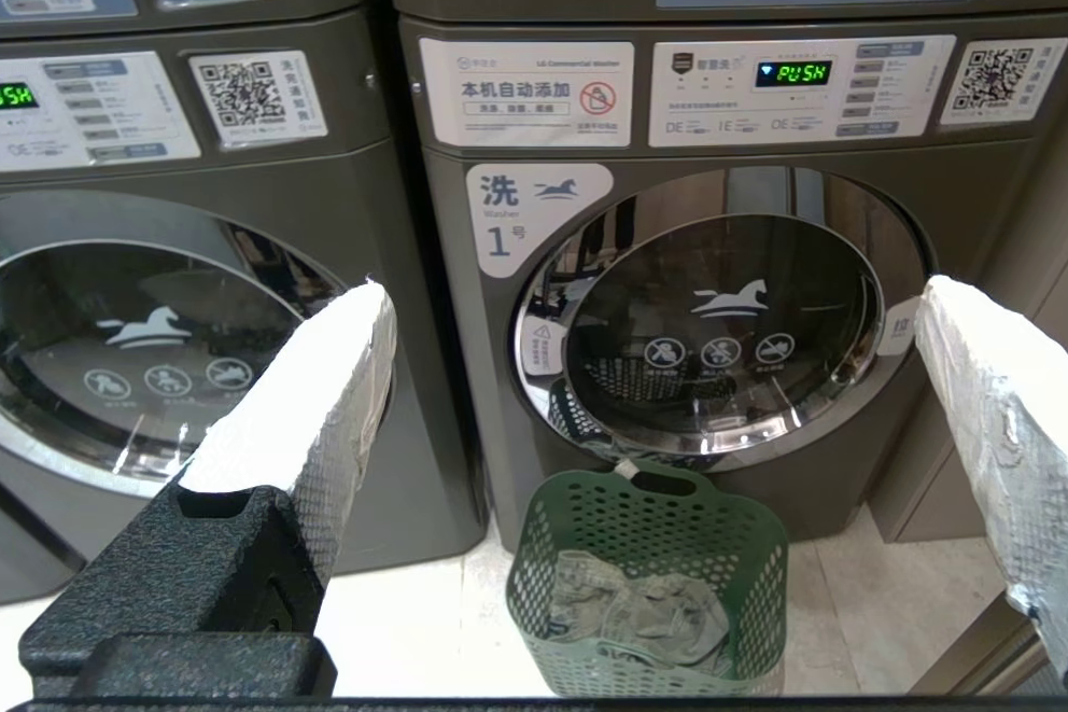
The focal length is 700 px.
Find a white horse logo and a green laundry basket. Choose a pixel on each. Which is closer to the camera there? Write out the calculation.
White horse logo: at (729, 304), depth ~ 88.0 cm
Green laundry basket: at (700, 532), depth ~ 114.8 cm
Depths: 88.0 < 114.8
Closer: white horse logo
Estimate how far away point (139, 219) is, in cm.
72.5
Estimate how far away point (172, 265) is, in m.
0.779
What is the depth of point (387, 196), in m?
0.766
